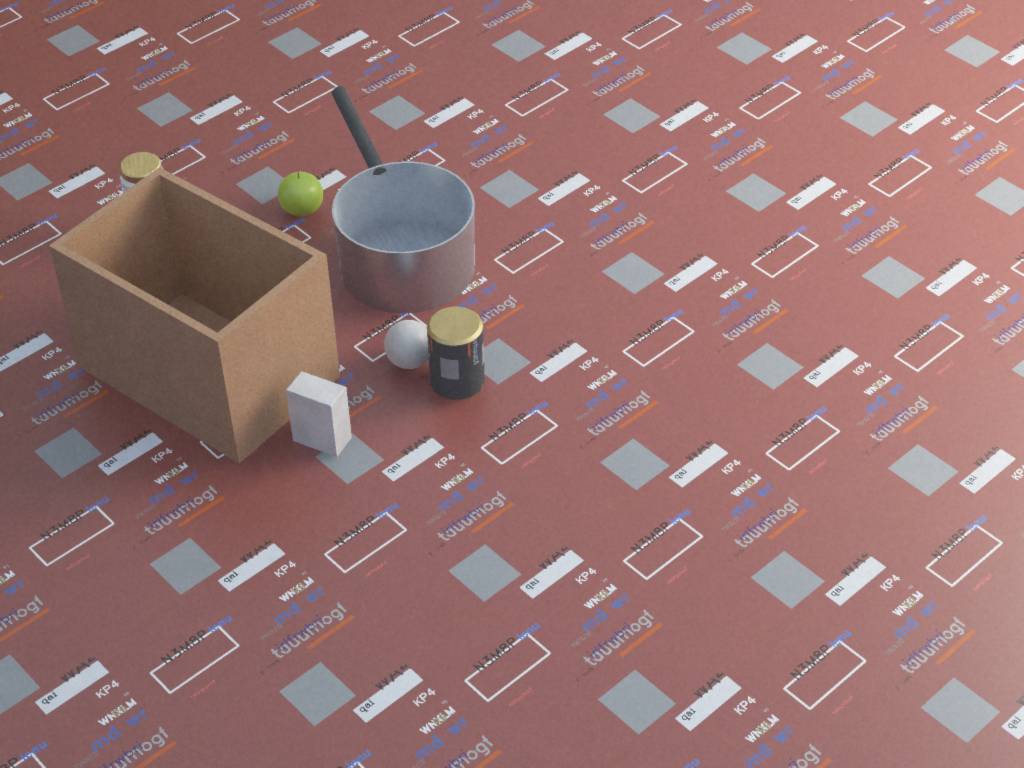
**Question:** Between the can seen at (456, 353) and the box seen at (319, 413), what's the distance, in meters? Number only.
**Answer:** 0.20

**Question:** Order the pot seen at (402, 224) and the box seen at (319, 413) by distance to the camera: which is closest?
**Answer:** box

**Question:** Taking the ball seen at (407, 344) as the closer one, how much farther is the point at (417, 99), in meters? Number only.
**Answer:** 0.48

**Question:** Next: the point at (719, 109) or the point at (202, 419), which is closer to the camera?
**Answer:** point at (202, 419)

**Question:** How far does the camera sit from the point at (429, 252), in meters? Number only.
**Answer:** 2.55

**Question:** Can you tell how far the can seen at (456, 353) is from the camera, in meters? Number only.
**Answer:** 2.44

